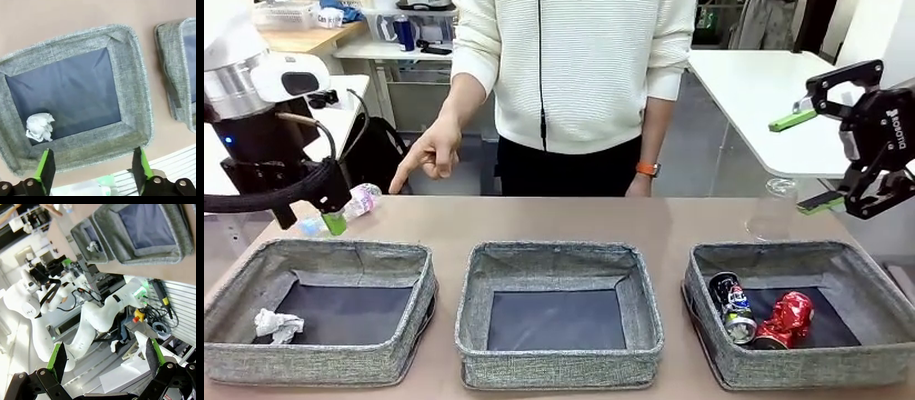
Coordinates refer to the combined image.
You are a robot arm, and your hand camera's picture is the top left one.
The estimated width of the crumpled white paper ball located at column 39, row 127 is 5.4 centimetres.
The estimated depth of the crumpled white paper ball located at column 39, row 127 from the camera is 31.8 centimetres.
